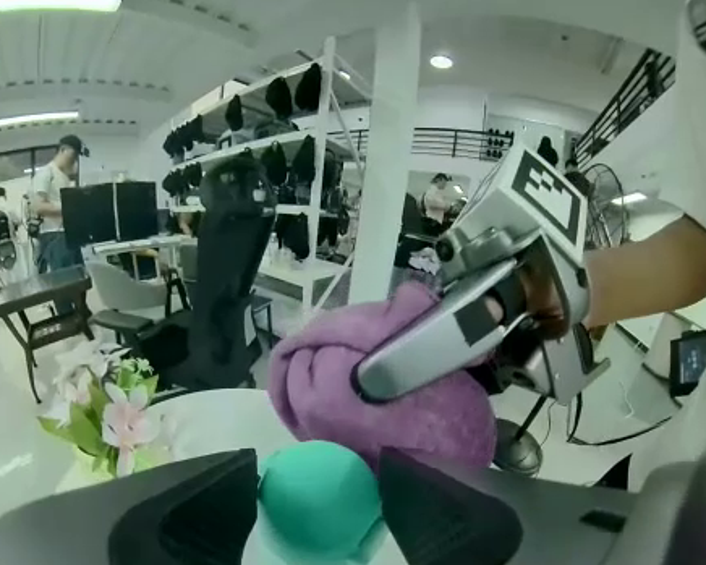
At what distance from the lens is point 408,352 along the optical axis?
0.116 meters

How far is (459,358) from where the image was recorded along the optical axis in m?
0.115

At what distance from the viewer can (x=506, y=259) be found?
134 mm

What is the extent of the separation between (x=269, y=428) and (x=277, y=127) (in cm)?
188.9

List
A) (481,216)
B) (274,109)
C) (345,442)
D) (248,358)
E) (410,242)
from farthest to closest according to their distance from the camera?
(410,242) → (274,109) → (248,358) → (481,216) → (345,442)

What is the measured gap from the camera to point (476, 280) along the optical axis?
5.33 inches

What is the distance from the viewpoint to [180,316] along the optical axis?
103.9 centimetres

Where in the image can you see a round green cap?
(319, 502)

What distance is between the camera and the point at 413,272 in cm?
196.1

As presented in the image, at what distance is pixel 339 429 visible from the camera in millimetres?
117

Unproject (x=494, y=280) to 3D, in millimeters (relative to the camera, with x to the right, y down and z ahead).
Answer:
(75, -3, 125)

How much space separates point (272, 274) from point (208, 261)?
1.020 m

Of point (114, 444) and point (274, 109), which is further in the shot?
point (274, 109)

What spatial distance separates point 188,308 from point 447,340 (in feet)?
4.946

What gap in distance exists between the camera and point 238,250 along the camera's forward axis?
2.375 feet

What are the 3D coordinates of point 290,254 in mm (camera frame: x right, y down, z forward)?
(-387, -180, 1519)

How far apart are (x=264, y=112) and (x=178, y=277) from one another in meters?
1.540

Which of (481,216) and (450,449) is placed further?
(481,216)

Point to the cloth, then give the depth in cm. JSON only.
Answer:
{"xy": [397, 397], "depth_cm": 11.7}
